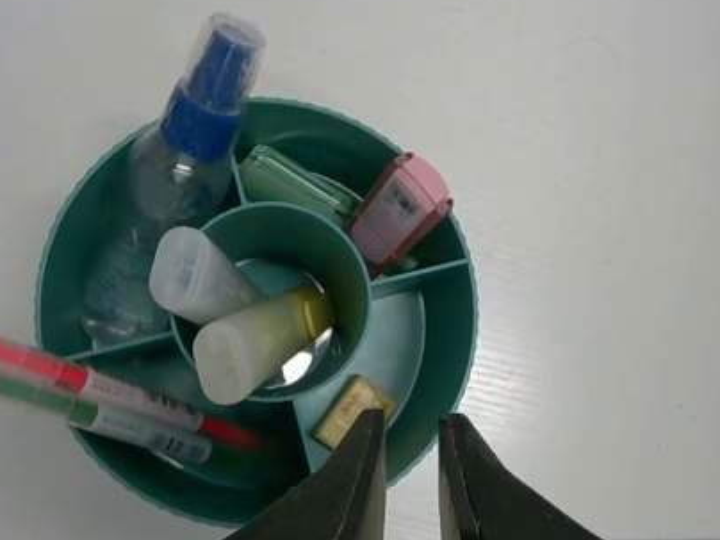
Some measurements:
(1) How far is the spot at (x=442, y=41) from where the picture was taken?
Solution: 37 centimetres
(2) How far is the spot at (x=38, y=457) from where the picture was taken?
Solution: 31 centimetres
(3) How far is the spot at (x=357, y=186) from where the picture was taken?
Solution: 31 centimetres
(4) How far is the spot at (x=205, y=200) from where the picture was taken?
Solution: 24 centimetres
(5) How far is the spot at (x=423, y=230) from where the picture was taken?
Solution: 25 centimetres
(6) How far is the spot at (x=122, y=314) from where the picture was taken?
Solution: 27 centimetres
